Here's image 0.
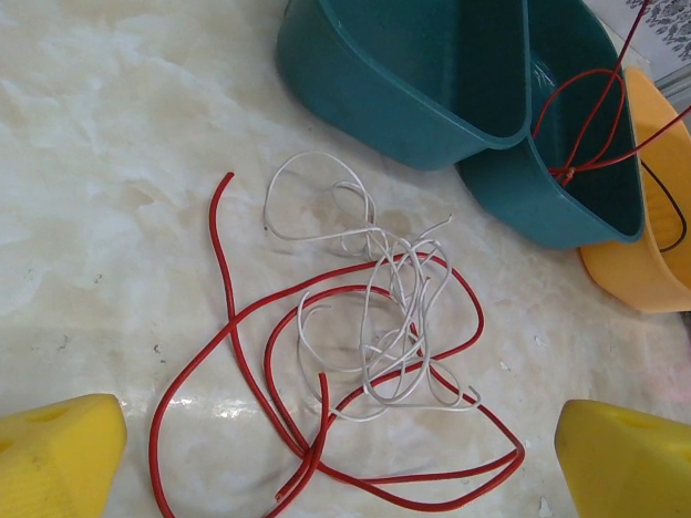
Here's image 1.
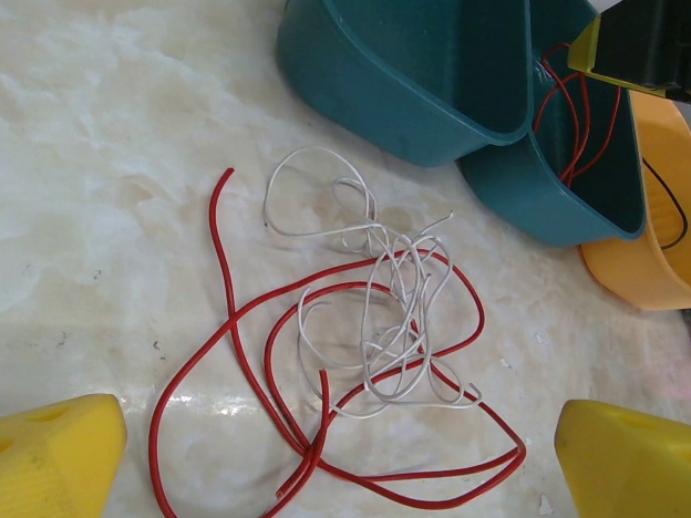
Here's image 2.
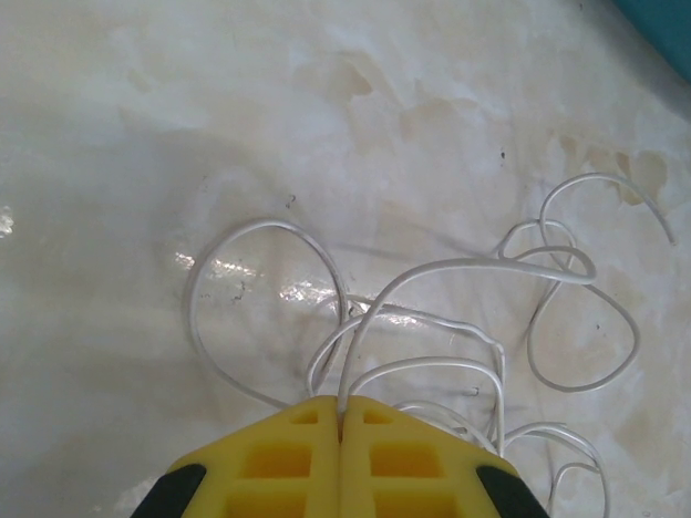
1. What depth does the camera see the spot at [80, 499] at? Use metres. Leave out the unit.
0.097
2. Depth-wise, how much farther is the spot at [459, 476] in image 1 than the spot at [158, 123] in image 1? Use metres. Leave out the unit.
0.052
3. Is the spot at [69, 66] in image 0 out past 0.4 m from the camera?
no
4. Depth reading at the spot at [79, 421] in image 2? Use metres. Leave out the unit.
0.096
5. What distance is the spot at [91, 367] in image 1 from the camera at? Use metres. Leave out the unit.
0.163
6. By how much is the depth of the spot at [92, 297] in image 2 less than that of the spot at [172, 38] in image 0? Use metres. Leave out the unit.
0.126
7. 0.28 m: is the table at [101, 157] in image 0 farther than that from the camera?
no
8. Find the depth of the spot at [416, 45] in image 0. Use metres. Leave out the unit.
0.339
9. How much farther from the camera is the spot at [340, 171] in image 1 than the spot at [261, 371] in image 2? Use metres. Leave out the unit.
0.147
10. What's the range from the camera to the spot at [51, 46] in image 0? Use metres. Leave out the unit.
0.187
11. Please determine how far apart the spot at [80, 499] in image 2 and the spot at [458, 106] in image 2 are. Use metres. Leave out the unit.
0.151
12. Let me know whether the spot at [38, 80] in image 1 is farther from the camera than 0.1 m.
yes
